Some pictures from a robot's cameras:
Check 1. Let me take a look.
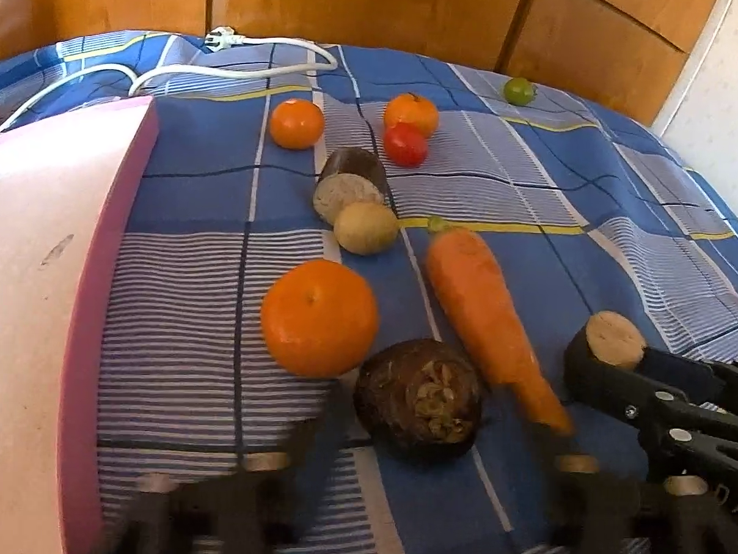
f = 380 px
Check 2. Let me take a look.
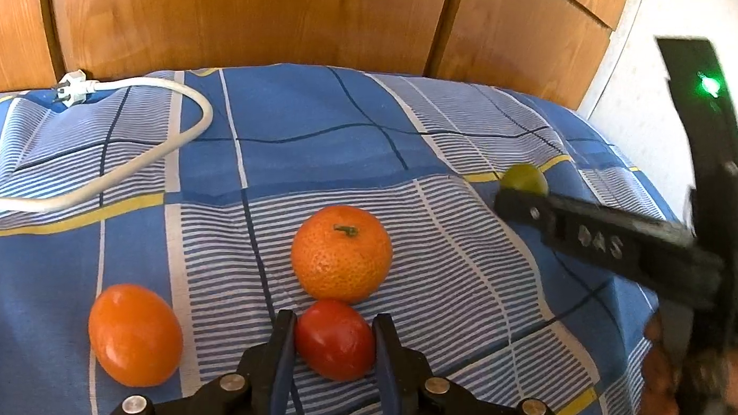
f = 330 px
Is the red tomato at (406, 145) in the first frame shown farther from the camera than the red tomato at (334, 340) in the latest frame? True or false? true
